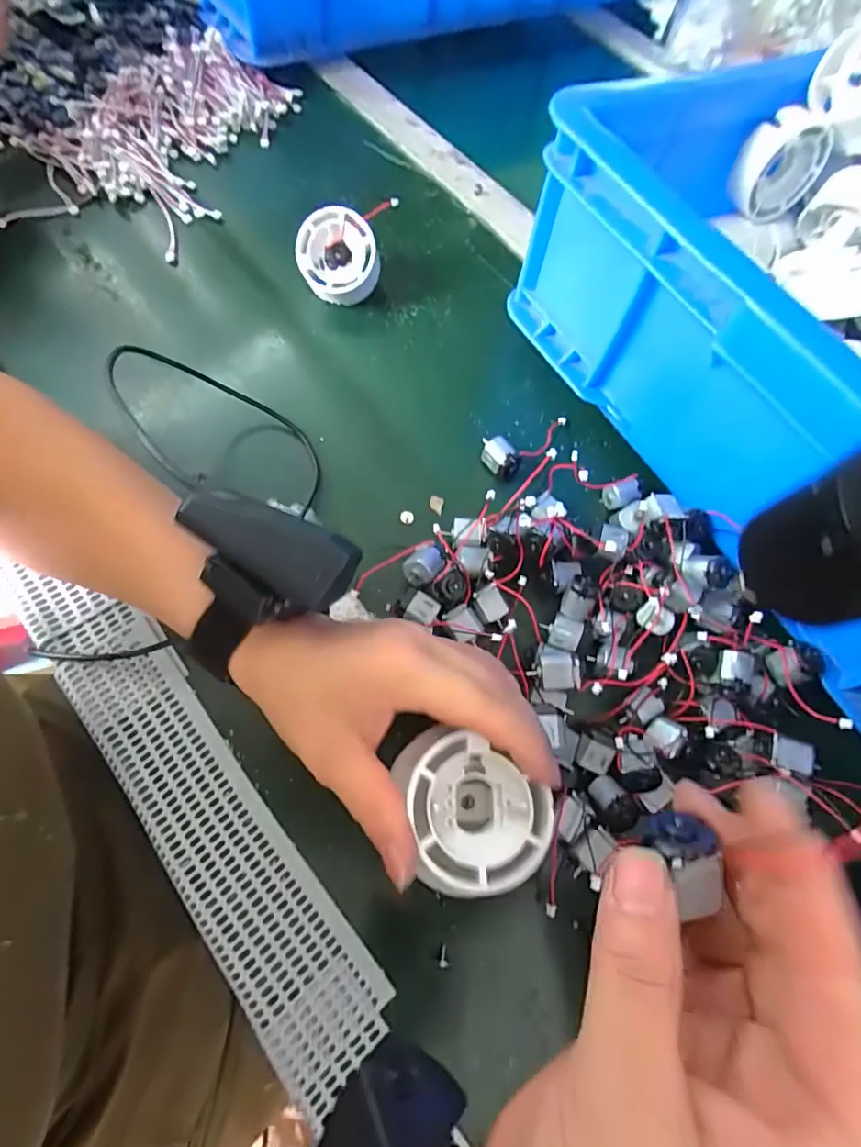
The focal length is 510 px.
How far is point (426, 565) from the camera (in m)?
0.28
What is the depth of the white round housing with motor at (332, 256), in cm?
36.0
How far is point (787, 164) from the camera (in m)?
0.32
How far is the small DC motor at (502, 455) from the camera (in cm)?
32.8
